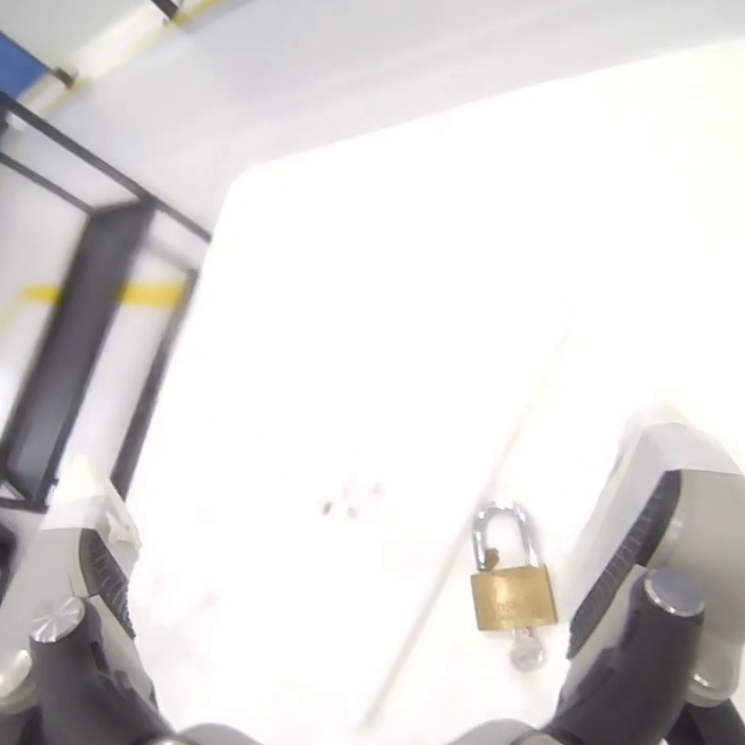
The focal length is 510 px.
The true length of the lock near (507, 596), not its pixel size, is seven centimetres.
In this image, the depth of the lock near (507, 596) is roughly twenty-eight centimetres.
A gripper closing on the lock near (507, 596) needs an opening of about four centimetres.
